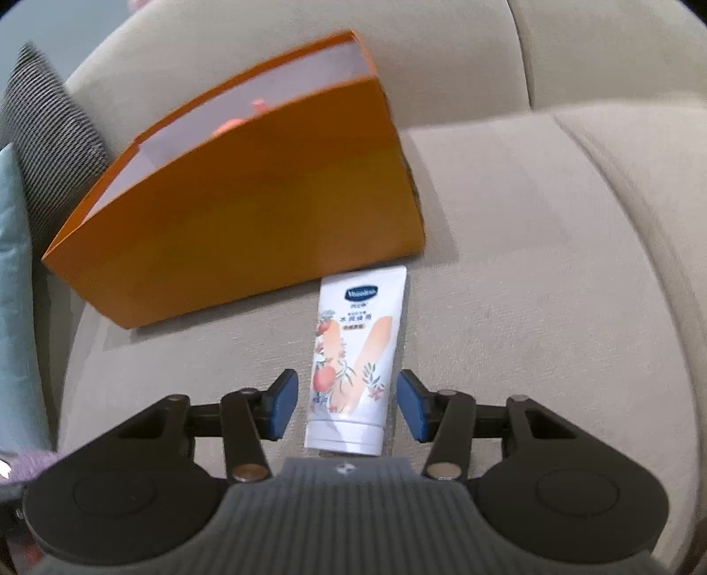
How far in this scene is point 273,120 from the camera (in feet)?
0.438

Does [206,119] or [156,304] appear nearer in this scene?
[156,304]

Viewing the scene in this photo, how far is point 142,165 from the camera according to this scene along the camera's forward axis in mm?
331

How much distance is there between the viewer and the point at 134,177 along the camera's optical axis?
31.8 cm

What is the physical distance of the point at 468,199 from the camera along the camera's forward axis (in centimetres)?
23.2

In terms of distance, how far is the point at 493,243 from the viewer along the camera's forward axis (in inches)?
8.09

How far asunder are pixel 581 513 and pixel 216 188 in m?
0.191

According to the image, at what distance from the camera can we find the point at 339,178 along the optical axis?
163 mm

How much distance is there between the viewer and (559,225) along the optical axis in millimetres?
195

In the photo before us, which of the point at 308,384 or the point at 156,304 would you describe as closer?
the point at 308,384

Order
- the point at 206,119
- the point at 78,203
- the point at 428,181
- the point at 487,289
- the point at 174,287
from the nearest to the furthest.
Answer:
the point at 487,289 < the point at 174,287 < the point at 428,181 < the point at 206,119 < the point at 78,203

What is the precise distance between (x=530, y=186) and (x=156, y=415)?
26.8cm

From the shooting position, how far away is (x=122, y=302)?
0.239m

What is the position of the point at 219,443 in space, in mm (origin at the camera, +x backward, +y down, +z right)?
(-197, 99, -88)

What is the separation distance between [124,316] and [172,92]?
0.863 ft

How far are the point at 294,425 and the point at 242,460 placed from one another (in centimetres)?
14.0

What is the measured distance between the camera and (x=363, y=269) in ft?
0.723

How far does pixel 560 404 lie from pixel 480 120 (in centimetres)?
31.8

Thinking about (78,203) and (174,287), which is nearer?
(174,287)

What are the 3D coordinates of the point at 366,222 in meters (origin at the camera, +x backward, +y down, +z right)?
(-0.188, -0.043, 0.010)

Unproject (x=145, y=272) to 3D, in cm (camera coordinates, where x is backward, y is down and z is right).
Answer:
(-21.0, -1.8, -14.9)

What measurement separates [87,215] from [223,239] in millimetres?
196

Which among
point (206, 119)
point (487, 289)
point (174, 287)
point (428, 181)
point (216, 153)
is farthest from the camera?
point (206, 119)
